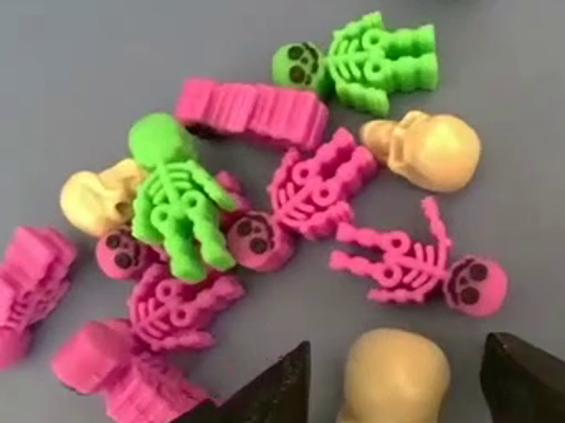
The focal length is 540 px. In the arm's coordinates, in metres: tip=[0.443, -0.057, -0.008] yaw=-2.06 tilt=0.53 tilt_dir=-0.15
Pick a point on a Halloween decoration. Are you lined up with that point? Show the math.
Halloween decoration: at (286, 210)
Where the gripper would land: (389, 358)
Gap right in the image: about -0.019 m
Gap up in the image: about 0.029 m
Image right, in the arm's axes = (cos(yaw), sin(yaw)) = (cos(-2.06), sin(-2.06)) = (-0.470, -0.883)
Image up, in the arm's axes = (-sin(yaw), cos(yaw)) = (0.883, -0.470)
Move = gap right * image right + gap up * image up = -0.019 * (-0.470, -0.883) + 0.029 * (0.883, -0.470) = (0.035, 0.003) m
New position = tip + move = (0.443, -0.057) + (0.035, 0.003) = (0.478, -0.054) m
Distance to move = sqrt(0.035^2 + 0.003^2) = 0.035 m
Lined up (within 0.02 m)? 0.035 >= 0.02, so no
